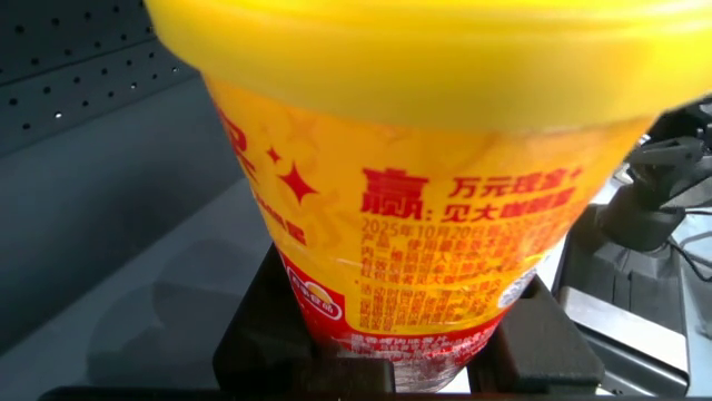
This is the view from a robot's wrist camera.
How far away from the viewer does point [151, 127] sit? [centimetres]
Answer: 34.7
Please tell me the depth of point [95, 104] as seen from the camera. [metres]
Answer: 0.327
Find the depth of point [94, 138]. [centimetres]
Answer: 31.9
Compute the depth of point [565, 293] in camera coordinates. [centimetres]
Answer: 42.0
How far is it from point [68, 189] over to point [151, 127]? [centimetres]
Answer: 9.6
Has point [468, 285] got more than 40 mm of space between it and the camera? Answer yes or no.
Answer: yes
